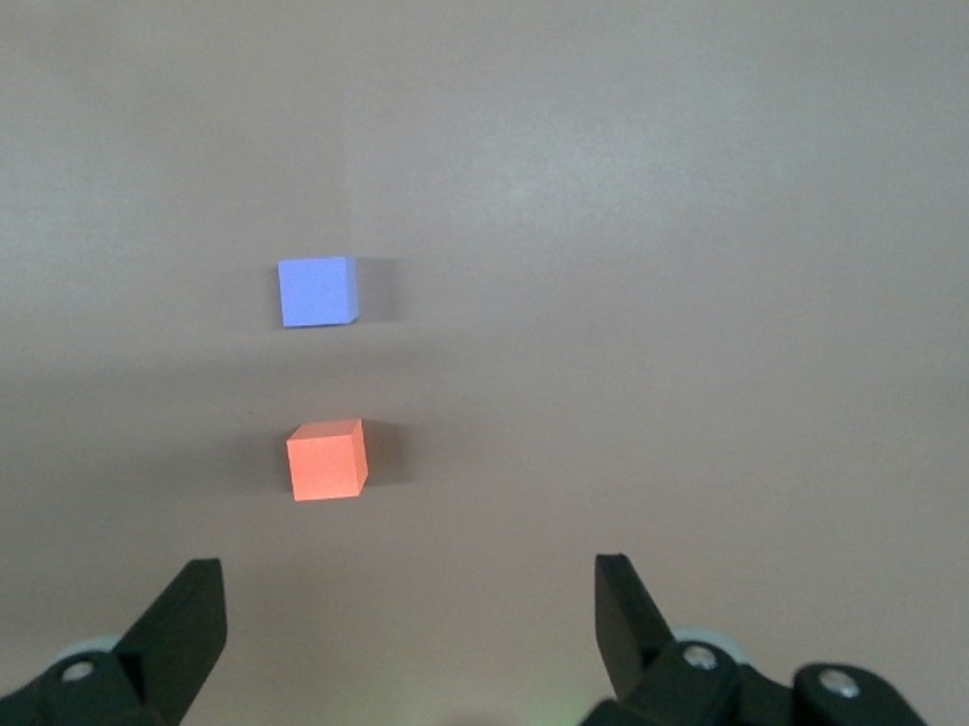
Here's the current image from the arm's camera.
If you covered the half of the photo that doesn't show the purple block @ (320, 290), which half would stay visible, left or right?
left
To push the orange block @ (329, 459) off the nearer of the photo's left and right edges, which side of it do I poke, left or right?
right
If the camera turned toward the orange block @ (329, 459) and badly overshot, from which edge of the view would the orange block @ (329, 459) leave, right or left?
right
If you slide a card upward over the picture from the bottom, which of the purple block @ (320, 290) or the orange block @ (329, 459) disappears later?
the purple block
